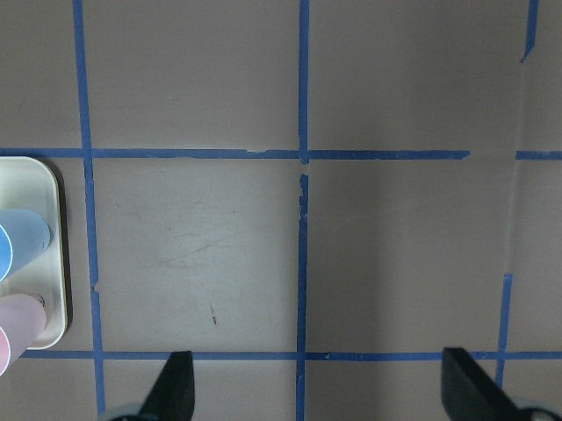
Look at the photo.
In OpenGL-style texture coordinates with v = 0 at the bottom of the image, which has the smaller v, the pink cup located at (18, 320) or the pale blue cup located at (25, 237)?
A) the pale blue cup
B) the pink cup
B) the pink cup
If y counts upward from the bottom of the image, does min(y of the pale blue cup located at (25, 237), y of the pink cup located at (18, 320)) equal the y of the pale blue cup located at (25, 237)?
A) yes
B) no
B) no
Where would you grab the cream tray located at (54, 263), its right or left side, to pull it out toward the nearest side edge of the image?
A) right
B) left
B) left
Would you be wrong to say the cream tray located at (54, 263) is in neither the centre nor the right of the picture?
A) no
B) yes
A) no
